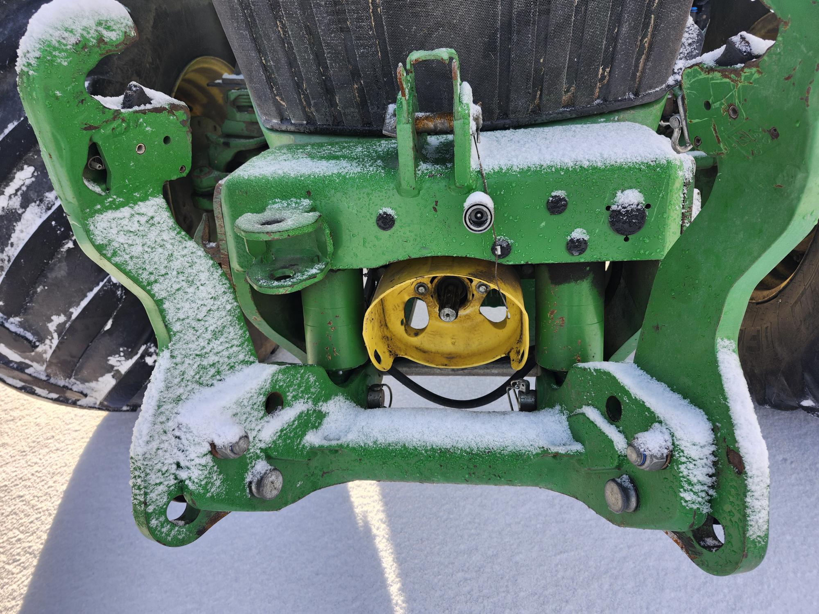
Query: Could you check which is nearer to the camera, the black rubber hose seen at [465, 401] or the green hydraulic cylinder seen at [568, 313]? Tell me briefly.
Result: The green hydraulic cylinder, I think.
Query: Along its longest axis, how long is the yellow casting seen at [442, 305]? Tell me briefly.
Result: My estimate is 0.27 meters.
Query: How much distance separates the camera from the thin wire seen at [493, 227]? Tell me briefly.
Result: Somewhere near 1.08 meters.
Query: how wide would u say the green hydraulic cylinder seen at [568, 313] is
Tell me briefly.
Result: Roughly 0.11 meters.
